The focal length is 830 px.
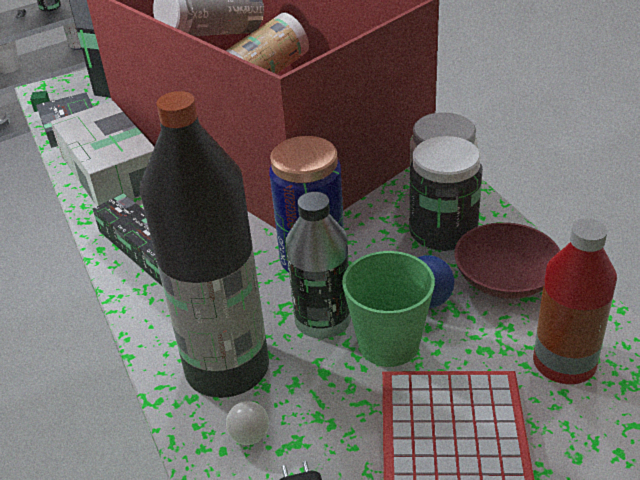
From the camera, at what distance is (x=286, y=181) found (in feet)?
2.857

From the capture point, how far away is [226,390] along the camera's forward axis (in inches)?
32.26

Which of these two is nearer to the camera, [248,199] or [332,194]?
[332,194]

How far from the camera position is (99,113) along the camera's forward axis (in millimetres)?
1153

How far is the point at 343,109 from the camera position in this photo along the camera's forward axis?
3.155 ft

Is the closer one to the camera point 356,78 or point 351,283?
point 351,283

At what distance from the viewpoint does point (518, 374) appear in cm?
82.7

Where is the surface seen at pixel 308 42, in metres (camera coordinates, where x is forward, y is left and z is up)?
(1.171, 0.016, 0.278)

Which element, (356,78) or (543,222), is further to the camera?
(543,222)

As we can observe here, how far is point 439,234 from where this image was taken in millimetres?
955

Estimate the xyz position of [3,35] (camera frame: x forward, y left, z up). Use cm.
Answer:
(236.6, 89.9, 58.1)

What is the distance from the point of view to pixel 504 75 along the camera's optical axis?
263.5 centimetres

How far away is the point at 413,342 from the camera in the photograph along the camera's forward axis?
0.826 m

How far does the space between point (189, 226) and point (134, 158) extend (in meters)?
0.408

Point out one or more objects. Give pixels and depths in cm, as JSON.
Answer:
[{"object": "bottle", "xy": [318, 269], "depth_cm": 81.8}, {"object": "cup", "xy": [388, 292], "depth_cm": 86.7}]

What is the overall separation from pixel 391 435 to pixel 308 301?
0.164 metres

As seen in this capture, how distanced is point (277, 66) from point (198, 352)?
504 millimetres

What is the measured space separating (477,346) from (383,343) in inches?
4.32
